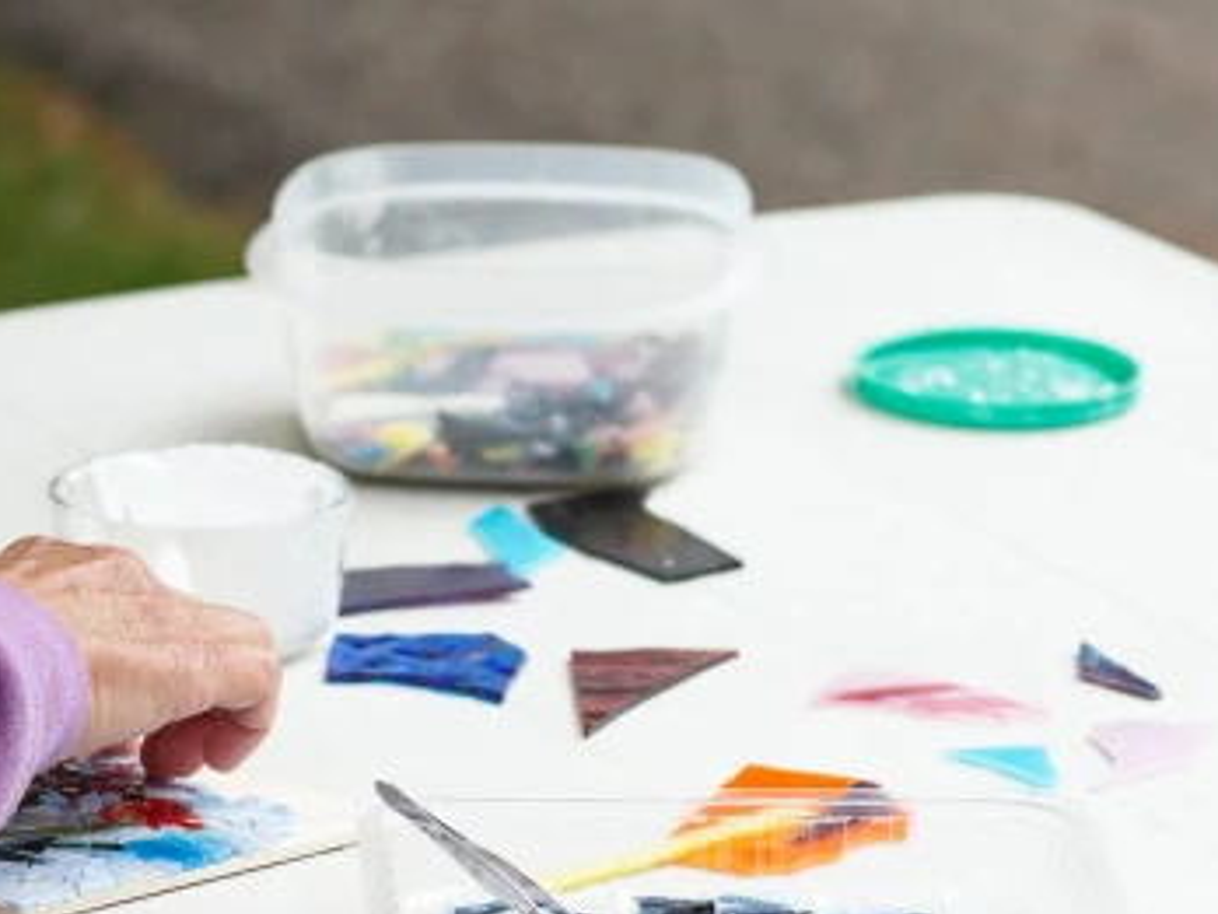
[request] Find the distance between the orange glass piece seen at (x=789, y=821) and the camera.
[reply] 150 cm
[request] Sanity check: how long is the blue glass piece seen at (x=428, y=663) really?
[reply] 6 cm
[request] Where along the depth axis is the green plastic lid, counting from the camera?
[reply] 186 cm
